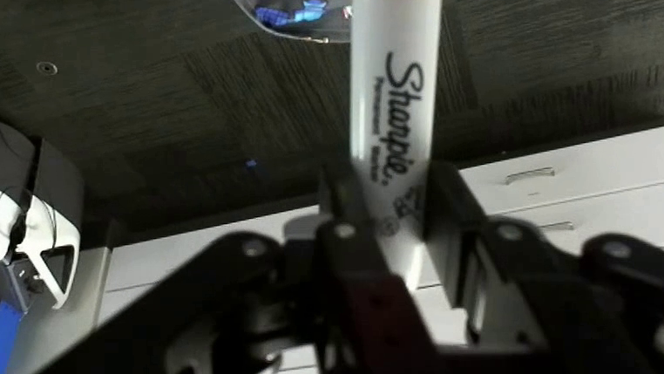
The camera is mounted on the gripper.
> Work out how far point column 171, row 119 is from the camera's viewpoint.
1.64 m
> Verify: the pen at column 396, row 41 has smaller depth from the camera than point column 336, row 341.
No
> How distant is the pen at column 396, row 41 from point column 171, row 119?
1.56 m
> camera to point column 301, row 76 distance pls
1.53 m
> Give the depth of point column 323, row 119 relative to the camera.
1.72 m
> For this image, determine the depth of point column 600, row 168.
1.68 m
